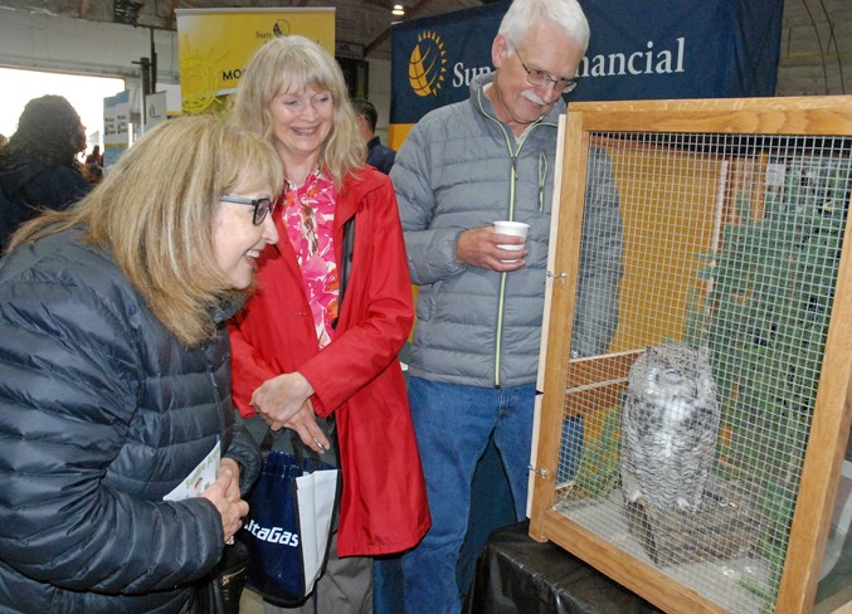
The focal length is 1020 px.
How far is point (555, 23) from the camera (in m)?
2.09
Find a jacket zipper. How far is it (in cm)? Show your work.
Location: (512, 218)
Edge pixels: (482, 92), (497, 386)
Size in pixels = sqrt((497 - 482)^2 + (386 - 92)^2) = 294 px
Physical size ≈ 63.8 cm
Depth = focal length * physical size / size in pixels = 1020 * 63.8 / 294 = 221.3 cm
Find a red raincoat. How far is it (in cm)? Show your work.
Location: (347, 364)
Edge pixels: (344, 183), (381, 552)
Size in pixels = sqrt((381 - 344)^2 + (552 - 183)^2) = 371 px
Physical size ≈ 79.8 cm
Depth = focal length * physical size / size in pixels = 1020 * 79.8 / 371 = 219.4 cm
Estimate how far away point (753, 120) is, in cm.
153.2
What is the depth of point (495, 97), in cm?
225.0
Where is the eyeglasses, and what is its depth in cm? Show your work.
Location: (548, 78)
Edge pixels: (515, 53), (573, 88)
Size in pixels = sqrt((573 - 515)^2 + (88 - 53)^2) = 68 px
Physical size ≈ 14.1 cm
Depth = focal length * physical size / size in pixels = 1020 * 14.1 / 68 = 211.5 cm
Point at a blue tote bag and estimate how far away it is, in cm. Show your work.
Location: (290, 522)
Edge pixels: (278, 604), (297, 435)
Size in pixels = sqrt((297 - 278)^2 + (604 - 435)^2) = 170 px
Physical size ≈ 34.9 cm
Depth = focal length * physical size / size in pixels = 1020 * 34.9 / 170 = 209.4 cm
